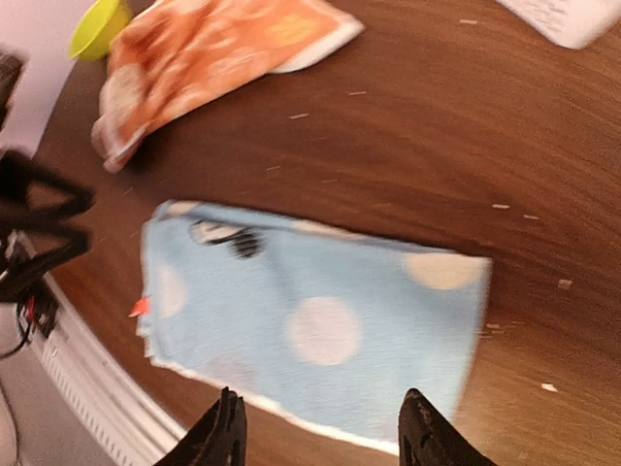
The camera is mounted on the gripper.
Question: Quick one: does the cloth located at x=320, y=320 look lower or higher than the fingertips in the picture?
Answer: Higher

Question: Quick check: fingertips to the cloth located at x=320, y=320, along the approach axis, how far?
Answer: 4.2 inches

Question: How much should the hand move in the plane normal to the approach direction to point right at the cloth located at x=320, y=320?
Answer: 0.1 inches right; 2.0 inches down

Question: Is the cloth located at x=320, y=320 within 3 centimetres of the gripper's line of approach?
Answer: No

